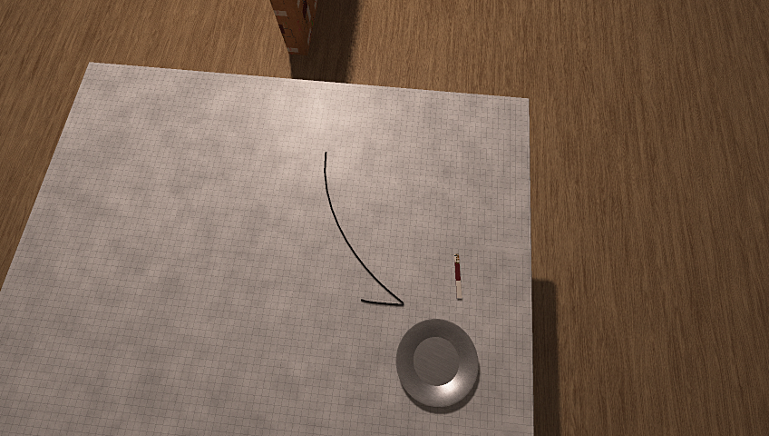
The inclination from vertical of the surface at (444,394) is 69°.
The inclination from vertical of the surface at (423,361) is 90°.
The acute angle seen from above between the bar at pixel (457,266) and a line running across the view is 89°.
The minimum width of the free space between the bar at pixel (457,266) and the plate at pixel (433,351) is 5.4 centimeters.
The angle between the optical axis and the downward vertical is 16°.
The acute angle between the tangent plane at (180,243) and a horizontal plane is 0°.
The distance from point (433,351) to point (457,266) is 18.8 centimeters.
